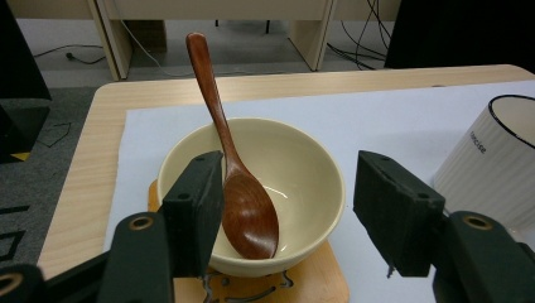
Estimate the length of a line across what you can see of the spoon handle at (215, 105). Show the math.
True size ≈ 11.2 cm
Opposite edges: (192, 32), (236, 168)
Apparent size = √((236 − 192)² + (168 − 32)²) = 143 px
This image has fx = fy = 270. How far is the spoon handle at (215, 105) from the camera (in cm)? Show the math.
Distance from the camera = focal length × true size ÷ apparent size = 270 × 11.2 ÷ 143 = 21.1 cm
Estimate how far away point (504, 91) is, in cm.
44.1
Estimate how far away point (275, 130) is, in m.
0.223
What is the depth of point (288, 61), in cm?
190.2
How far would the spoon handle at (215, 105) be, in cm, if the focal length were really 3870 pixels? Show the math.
Distance from the camera = focal length × true size ÷ apparent size = 3870 × 11.2 ÷ 143 = 303.1 cm
